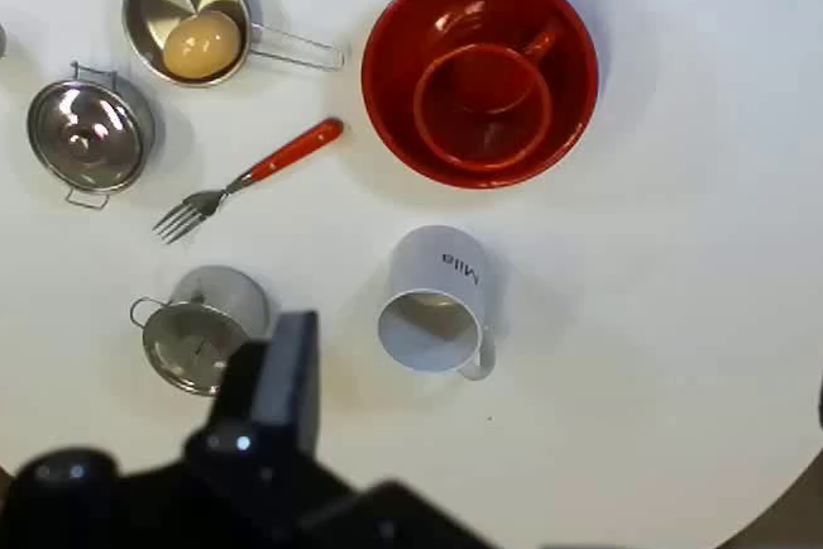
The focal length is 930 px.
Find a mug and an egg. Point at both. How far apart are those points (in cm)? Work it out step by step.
Mug: at (424, 286), depth ~ 68.9 cm
Egg: at (205, 39), depth ~ 68.2 cm
Offset across the image ~ 24.3 cm
Depth offset = 68.9 - 68.2 = 0.7 cm
Total distance = sqrt(offset across the image**2 + depth offset**2) = sqrt(24.3**2 + 0.7**2) = 24.3 cm
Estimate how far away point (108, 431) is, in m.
0.96
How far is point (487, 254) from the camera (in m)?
0.78
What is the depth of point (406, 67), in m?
0.67
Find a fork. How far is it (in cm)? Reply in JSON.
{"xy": [205, 201], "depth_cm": 79.3}
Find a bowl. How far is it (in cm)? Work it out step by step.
Pixel: (479, 5)
Edge pixels: (362, 76), (598, 76)
Size in the image = 598 - 362 = 236 px
Physical size ~ 16.4 cm
Depth = focal length * physical size / size in the image = 930 * 16.4 / 236 = 64.6 cm
